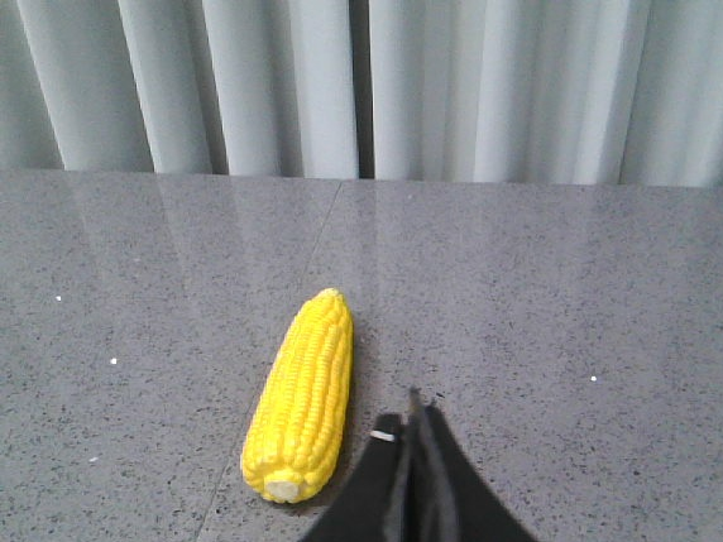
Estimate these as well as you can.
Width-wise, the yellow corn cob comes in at 4.8 cm.
